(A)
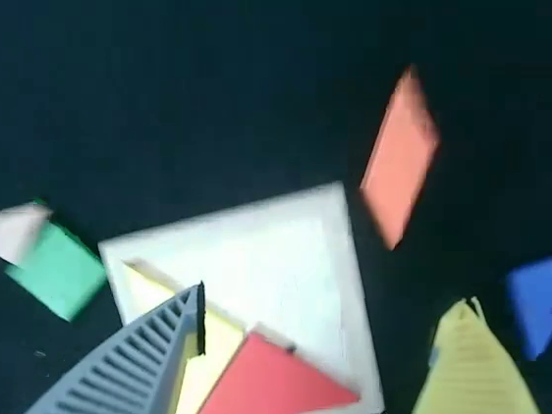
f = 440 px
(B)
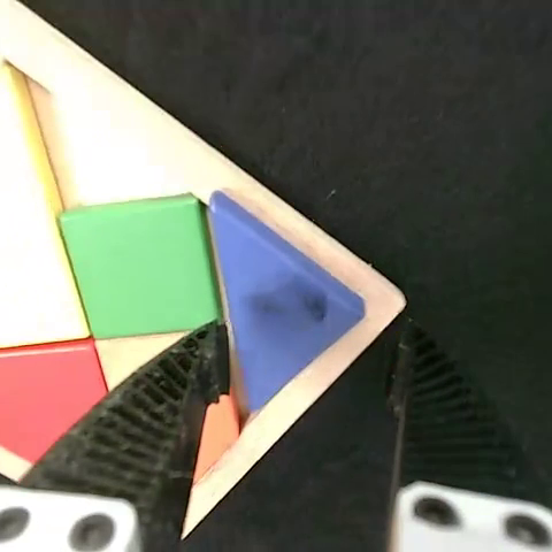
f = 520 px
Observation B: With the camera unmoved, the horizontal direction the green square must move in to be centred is right.
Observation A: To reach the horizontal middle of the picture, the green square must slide right.
